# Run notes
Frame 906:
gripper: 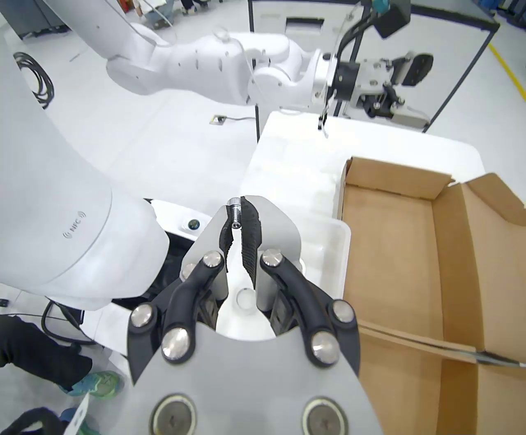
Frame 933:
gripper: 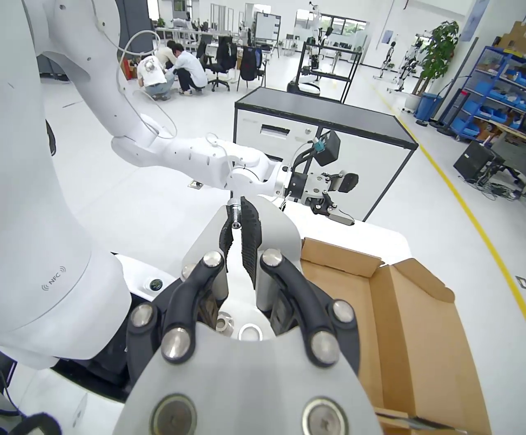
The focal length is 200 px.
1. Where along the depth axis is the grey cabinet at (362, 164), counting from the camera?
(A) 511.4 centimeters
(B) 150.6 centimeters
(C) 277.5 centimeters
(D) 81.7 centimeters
D
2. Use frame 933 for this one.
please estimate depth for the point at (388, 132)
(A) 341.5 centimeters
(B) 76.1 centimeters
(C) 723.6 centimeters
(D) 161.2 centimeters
B
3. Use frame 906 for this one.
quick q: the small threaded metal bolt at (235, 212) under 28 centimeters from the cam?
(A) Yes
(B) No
A
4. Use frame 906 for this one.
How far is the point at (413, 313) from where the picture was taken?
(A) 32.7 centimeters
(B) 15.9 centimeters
A
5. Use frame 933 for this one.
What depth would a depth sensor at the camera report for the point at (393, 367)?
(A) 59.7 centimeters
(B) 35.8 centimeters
B
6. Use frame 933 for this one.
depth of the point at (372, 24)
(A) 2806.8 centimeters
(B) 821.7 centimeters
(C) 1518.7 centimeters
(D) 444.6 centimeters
D
